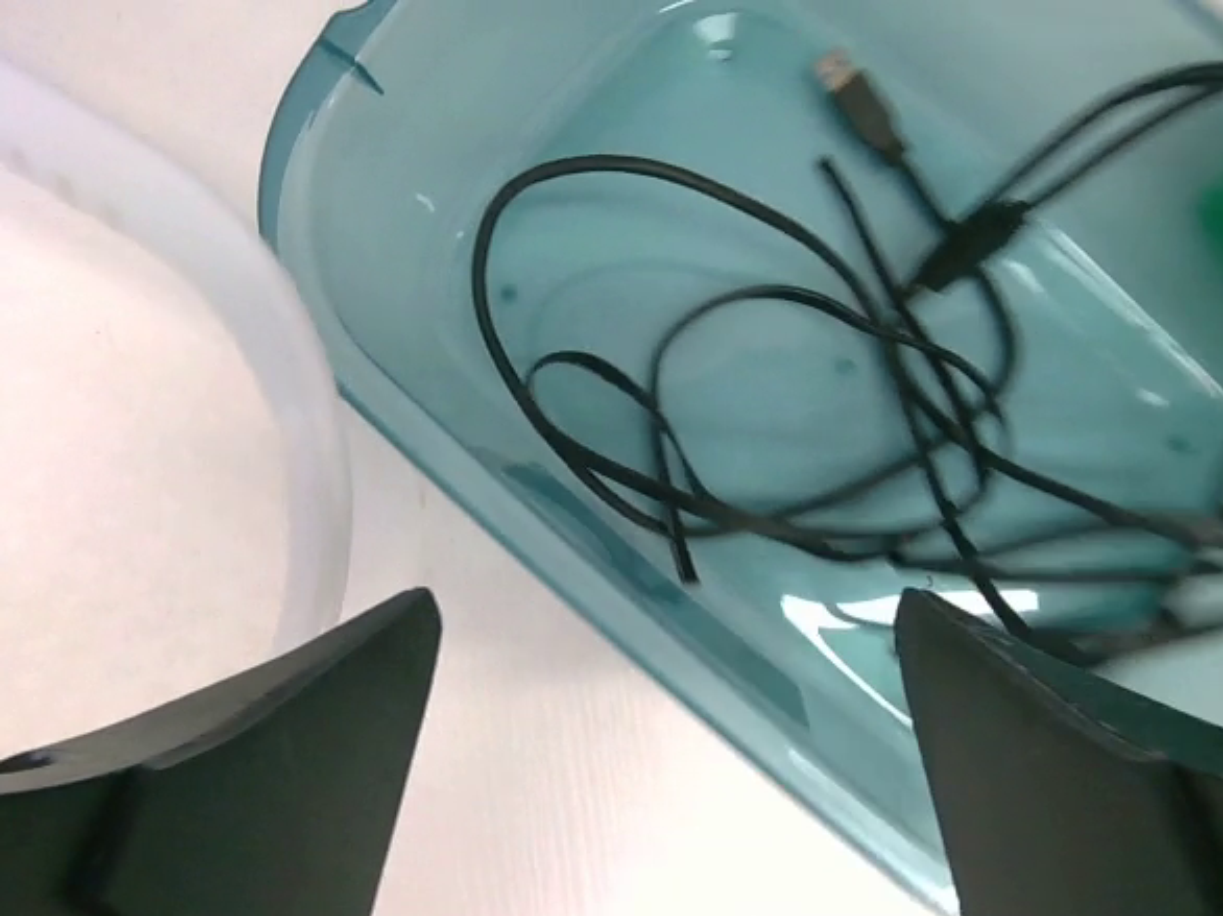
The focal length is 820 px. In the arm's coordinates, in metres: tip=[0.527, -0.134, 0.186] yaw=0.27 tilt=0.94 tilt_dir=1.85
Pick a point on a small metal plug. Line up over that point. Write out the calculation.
Small metal plug: pixel (860, 101)
Spot straight below the gripper: (676, 585)
Offset right in the picture ≈ 0.069 m
Offset up in the picture ≈ 0.180 m
Picture right, in the arm's axes = (cos(yaw), sin(yaw)) = (cos(0.27), sin(0.27)) = (0.964, 0.267)
Picture up, in the arm's axes = (-sin(yaw), cos(yaw)) = (-0.267, 0.964)
Move = offset right × picture right + offset up × picture up = 0.069 × (0.964, 0.267) + 0.180 × (-0.267, 0.964) = (0.018, 0.192) m
New position = tip + move = (0.527, -0.134) + (0.018, 0.192) = (0.545, 0.058) m
Length of the move = √(0.018² + 0.192²) = 0.193 m
Lined up already (within 0.02 m)? 0.193 ≥ 0.02, so no
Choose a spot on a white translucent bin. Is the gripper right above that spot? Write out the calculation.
White translucent bin: pixel (188, 397)
Spot straight below the gripper: (676, 585)
Offset right in the picture ≈ -0.191 m
Offset up in the picture ≈ 0.072 m
Picture right, in the arm's axes = (cos(yaw), sin(yaw)) = (cos(0.27), sin(0.27)) = (0.964, 0.267)
Picture up, in the arm's axes = (-sin(yaw), cos(yaw)) = (-0.267, 0.964)
Move = offset right × picture right + offset up × picture up = -0.191 × (0.964, 0.267) + 0.072 × (-0.267, 0.964) = (-0.203, 0.018) m
New position = tip + move = (0.527, -0.134) + (-0.203, 0.018) = (0.324, -0.116) m
Length of the move = √((-0.203)² + 0.018²) = 0.204 m
Lined up (within 0.02 m)? 0.204 ≥ 0.02, so no
